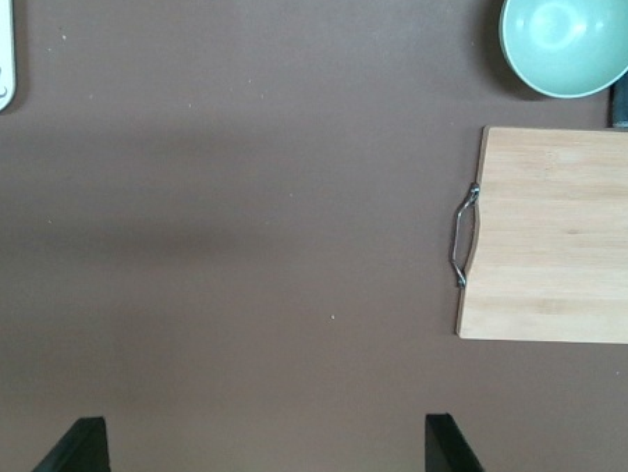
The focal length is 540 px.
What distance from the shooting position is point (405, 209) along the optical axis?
1.882 feet

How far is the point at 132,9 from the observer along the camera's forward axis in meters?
0.51

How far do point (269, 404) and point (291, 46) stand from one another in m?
0.40

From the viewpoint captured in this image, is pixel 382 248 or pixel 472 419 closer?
pixel 382 248

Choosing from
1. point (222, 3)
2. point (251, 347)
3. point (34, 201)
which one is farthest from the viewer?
point (251, 347)

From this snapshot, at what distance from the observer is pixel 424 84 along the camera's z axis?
536mm

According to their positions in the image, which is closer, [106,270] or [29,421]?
[106,270]

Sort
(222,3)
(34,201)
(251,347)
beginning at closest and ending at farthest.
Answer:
(222,3) → (34,201) → (251,347)

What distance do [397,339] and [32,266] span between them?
1.356 ft

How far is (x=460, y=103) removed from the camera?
0.54 metres

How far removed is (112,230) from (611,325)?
0.56m

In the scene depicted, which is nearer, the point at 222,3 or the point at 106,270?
the point at 222,3

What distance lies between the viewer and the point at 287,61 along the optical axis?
52.5cm

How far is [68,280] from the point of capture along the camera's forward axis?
1.926 ft

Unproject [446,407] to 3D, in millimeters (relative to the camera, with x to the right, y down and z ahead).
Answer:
(158, 204, 648)

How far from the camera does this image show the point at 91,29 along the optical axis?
0.51 meters

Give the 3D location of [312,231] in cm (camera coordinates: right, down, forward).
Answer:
(-0.2, -0.5, 57.8)

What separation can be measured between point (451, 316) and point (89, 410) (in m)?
0.44

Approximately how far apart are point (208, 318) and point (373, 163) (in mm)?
250

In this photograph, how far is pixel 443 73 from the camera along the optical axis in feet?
1.75

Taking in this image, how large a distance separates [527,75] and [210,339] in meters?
0.43

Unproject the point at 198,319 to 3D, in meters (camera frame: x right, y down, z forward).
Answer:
(-0.130, 0.094, 0.605)

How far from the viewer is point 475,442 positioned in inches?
26.12
